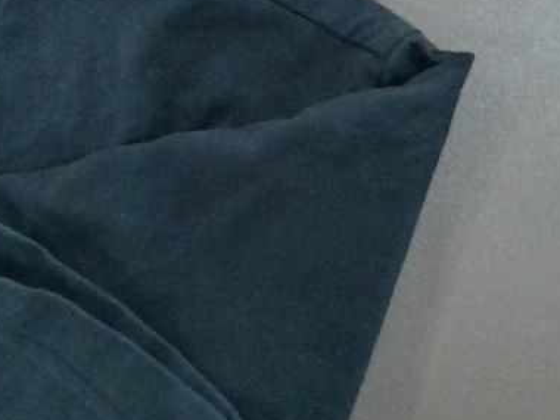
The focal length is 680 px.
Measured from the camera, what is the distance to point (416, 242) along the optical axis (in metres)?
0.19

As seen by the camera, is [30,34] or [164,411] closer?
[164,411]

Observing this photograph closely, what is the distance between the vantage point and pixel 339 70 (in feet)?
0.65

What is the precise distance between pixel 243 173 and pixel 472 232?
66 millimetres

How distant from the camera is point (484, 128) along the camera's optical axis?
0.19 meters

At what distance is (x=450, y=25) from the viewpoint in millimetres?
198

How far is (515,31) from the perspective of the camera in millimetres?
194

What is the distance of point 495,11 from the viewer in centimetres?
19.6

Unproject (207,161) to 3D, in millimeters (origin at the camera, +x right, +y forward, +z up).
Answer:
(-22, 200, 14)

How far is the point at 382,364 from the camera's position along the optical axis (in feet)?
0.62

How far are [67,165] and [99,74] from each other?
3.1cm

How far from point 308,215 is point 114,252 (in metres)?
0.06

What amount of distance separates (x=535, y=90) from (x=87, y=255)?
13.7cm

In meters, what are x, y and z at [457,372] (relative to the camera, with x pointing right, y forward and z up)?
(0.047, 0.186, -0.043)

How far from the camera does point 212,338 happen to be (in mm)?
193

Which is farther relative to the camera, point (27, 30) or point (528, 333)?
point (27, 30)

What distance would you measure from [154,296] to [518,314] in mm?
101

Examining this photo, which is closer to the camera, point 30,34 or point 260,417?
point 260,417

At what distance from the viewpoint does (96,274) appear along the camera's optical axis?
0.20 m

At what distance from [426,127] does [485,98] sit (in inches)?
0.86

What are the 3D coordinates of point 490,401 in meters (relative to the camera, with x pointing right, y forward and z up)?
(0.055, 0.184, -0.050)
